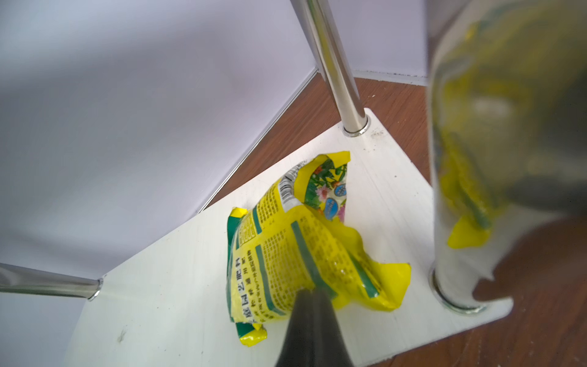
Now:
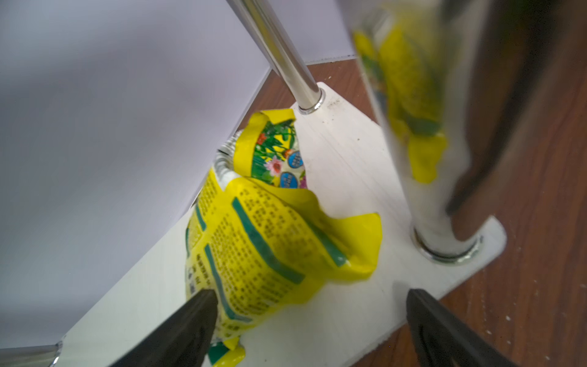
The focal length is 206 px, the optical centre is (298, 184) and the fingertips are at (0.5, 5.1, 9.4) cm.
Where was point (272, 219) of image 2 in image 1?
[323, 247]
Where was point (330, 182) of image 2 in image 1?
[363, 208]
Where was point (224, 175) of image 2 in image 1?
[288, 200]
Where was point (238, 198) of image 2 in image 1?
[297, 222]
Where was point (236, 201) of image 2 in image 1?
[295, 224]
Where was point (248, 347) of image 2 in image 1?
[269, 331]
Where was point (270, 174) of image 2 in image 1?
[319, 199]
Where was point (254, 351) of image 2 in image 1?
[275, 336]
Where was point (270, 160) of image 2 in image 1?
[321, 187]
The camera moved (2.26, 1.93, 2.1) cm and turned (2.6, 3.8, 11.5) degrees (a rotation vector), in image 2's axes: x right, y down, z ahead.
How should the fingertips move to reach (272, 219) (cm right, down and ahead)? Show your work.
Match in image 1: (323, 247)
Lens distortion: small
Without the rotation = (323, 247) rotated by (-2.6, -3.8, -11.5) degrees = (323, 252)
Shift in x = 323 - 272 = 51 px
Pixels from centre = 323 - 298 = 25 px
Depth = (focal length * move right - pixels from centre * move ahead) / shift = (206 * 2.26 - 25 * 2.1) / 51 = (465.56 - 52.5) / 51 = 413.06 / 51 = 8.1 cm
Right of the camera = (x - centre x) * depth / focal length = (272 - 298) * 8.1 / 206 = -1.0 cm
Down from the camera = (y - centre y) * depth / focal length = (219 - 184) * 8.1 / 206 = 1.4 cm
From the fingertips = (right, down, depth) - fingertips = (-1.0, 1.4, 8.1) - (0.5, 5.1, 9.4) = (-1.5, -3.7, -1.3) cm
Is that point where the fingertips would close? no
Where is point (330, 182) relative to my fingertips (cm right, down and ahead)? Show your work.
Match in image 1: (363, 208)
Lens distortion: small, but non-square pixels can throw off triangulation
Depth by eye: about 15.6 cm
Right of the camera = (x - centre x) * depth / focal length = (330 - 298) * 15.6 / 206 = 2.4 cm
Down from the camera = (y - centre y) * depth / focal length = (182 - 184) * 15.6 / 206 = -0.2 cm
From the fingertips = (right, down, depth) - fingertips = (2.4, -0.2, 15.6) - (0.5, 5.1, 9.4) = (1.9, -5.3, 6.2) cm
Is that point where the fingertips would close? no
